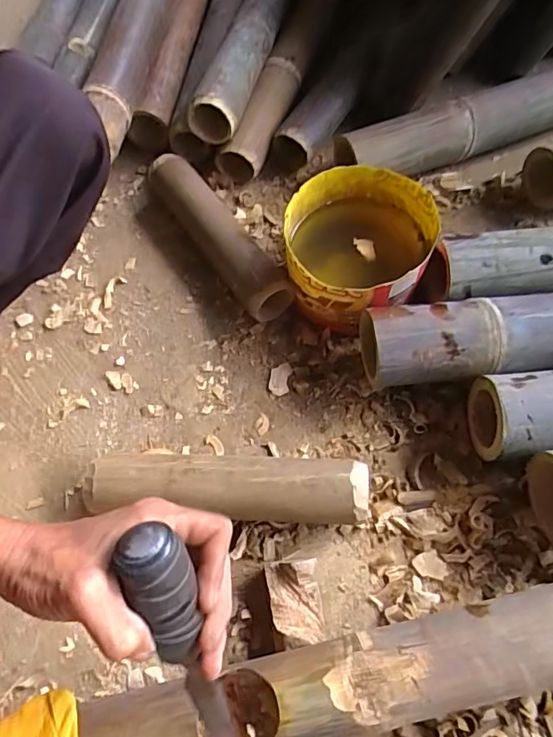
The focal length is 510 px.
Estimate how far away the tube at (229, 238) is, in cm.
59.8
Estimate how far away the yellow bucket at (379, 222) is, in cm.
54.3
